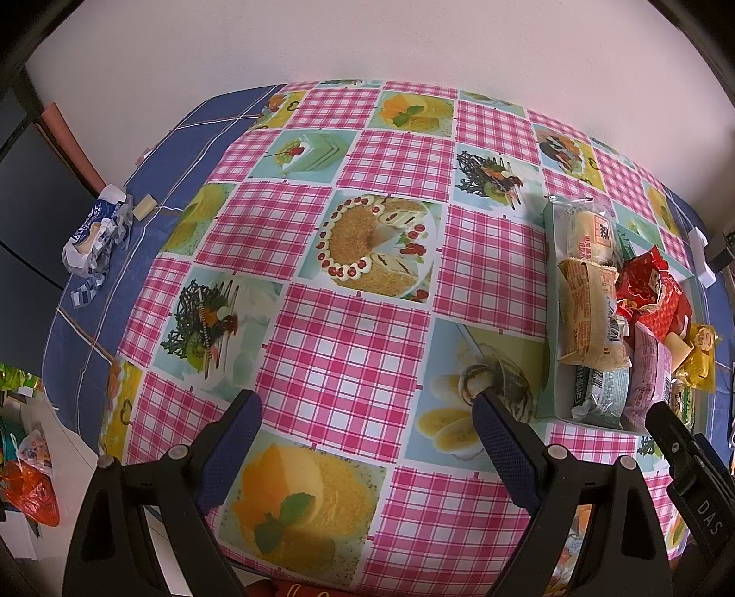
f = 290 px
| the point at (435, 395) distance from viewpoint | 20.3 cm |
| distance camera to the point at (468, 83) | 36.8 cm |
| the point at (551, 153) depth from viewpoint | 31.6 cm |
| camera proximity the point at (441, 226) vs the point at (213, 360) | the point at (213, 360) |
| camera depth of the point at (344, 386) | 21.0 cm |
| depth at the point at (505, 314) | 22.6 cm |
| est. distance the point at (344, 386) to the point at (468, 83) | 51.0 cm |
